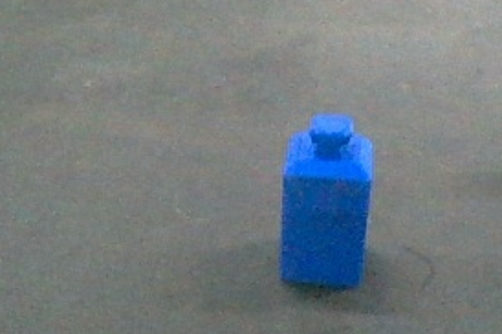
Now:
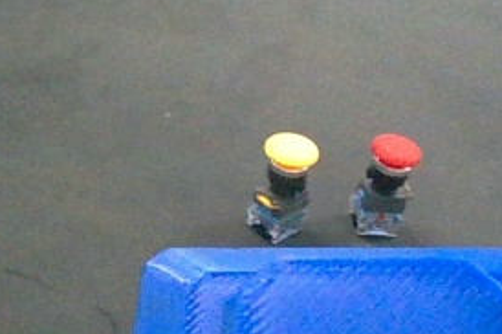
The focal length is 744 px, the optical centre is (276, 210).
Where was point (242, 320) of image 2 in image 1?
moved
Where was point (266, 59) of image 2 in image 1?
[479, 39]
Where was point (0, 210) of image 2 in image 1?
[271, 169]
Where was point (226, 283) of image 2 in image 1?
moved
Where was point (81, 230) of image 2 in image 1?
hidden
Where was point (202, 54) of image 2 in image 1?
[413, 38]
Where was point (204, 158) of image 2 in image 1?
[456, 118]
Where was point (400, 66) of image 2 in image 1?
out of view
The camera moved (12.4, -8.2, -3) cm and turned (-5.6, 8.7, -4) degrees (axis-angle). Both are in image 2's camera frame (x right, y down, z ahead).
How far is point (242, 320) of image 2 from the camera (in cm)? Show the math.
In image 1: it moved, so can't triangulate
Estimated depth ≈ 7.2 cm
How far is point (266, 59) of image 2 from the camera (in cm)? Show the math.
In image 1: (479, 39)
Lens distortion: small
Corrected for the turn = (479, 39) rotated by (5.6, -8.7, 4) degrees = (379, -22)
Disparity in x = 379 − 266 = 113 px
Pixels from centre = 379 − 276 = 103 px
Depth = (focal length × move right − pixels from centre × move ahead) ÷ disparity = (744 × 12.4 − 103 × (-3)) ÷ 113 = (9225.6 − (-309)) ÷ 113 = 9534.6 ÷ 113 = 84.4 cm
